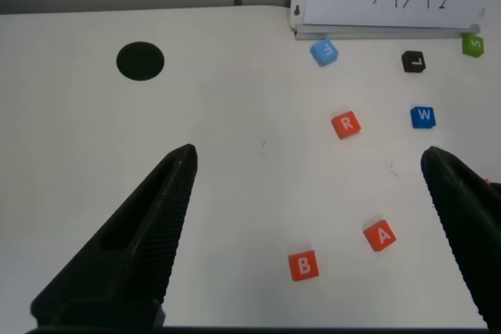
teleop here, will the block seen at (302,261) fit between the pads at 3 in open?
yep
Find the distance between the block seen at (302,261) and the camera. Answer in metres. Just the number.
0.350
